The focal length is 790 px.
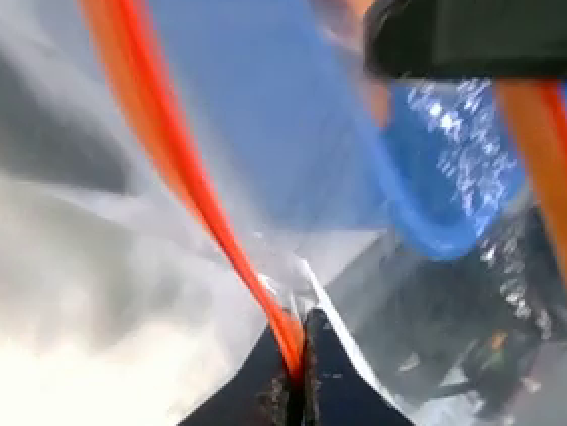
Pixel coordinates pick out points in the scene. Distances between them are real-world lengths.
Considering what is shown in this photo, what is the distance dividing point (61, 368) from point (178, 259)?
0.254 ft

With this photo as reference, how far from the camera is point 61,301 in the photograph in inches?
14.56

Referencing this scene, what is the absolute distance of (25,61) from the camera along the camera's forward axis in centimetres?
36.5

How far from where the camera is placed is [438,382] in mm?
540

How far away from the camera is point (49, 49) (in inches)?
14.60

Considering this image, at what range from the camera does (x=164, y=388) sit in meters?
0.385

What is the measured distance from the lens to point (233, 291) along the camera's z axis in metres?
0.411

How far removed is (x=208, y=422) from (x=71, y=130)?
297mm

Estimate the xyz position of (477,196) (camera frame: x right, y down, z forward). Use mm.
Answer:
(104, -9, 422)

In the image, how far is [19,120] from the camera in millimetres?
362

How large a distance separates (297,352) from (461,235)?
1.073 ft

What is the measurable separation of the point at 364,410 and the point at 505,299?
1.681 ft

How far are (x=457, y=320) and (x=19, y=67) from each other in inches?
13.38

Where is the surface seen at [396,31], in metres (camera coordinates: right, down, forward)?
(0.023, -0.037, 0.161)

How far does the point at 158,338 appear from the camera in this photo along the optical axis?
0.390 metres

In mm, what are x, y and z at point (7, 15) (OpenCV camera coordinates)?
(-128, -91, 370)

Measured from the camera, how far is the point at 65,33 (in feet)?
1.237

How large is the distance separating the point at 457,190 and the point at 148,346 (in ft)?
0.599
